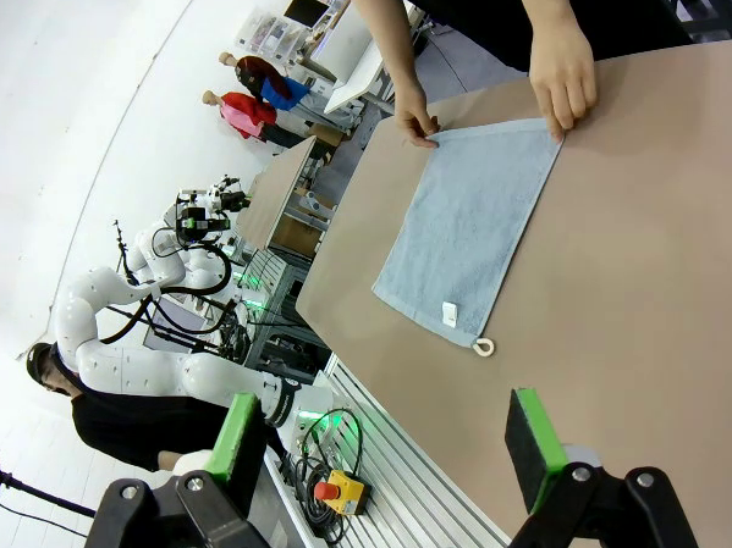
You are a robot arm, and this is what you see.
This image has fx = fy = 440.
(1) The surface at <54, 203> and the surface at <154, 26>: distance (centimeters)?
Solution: Just about 233.4 centimeters.
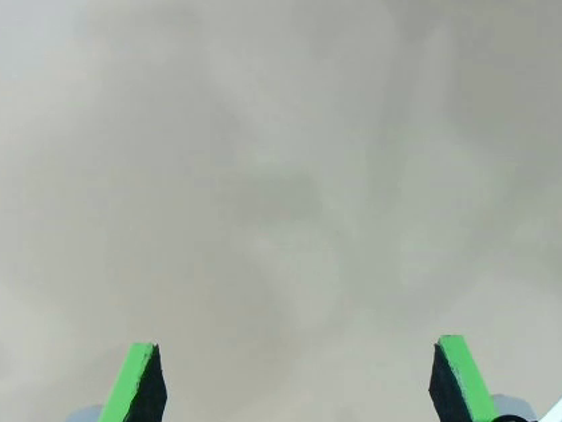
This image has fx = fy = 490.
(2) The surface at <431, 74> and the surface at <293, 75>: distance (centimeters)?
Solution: Just about 9.0 centimeters.
